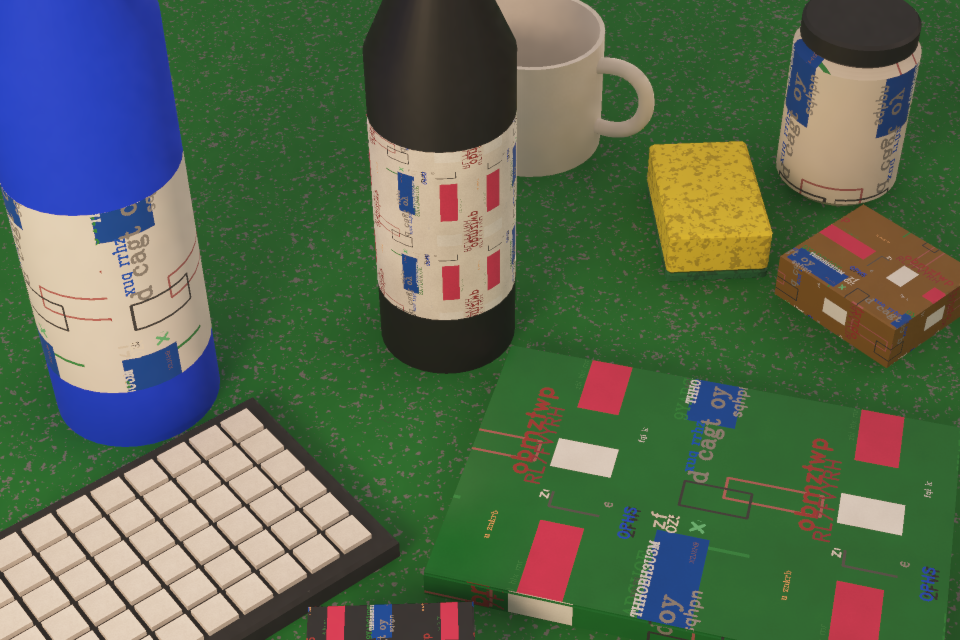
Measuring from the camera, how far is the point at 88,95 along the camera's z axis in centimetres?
70.6

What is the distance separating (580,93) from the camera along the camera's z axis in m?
0.993

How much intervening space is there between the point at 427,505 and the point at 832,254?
0.916ft

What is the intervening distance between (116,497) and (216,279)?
0.188 m

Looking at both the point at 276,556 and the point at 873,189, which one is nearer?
the point at 276,556

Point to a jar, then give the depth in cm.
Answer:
(848,99), 93.9 cm

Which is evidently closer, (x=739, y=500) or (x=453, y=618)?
(x=453, y=618)

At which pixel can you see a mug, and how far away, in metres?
(565, 89), 0.983 metres

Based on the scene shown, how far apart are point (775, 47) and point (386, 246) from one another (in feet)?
1.345

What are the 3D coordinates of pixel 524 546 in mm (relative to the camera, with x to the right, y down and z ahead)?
(21, 109, 779)

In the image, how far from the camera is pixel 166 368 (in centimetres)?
82.5

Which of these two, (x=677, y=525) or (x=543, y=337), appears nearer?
(x=677, y=525)

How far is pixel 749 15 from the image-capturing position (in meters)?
1.162

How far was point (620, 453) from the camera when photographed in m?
0.824

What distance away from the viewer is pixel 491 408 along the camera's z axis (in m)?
0.848

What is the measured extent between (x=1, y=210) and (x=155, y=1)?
1.036 ft

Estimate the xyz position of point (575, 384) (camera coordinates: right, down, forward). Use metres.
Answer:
(0.051, 0.034, 0.861)

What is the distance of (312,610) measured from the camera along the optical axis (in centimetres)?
72.6

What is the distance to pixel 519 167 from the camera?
101.8cm
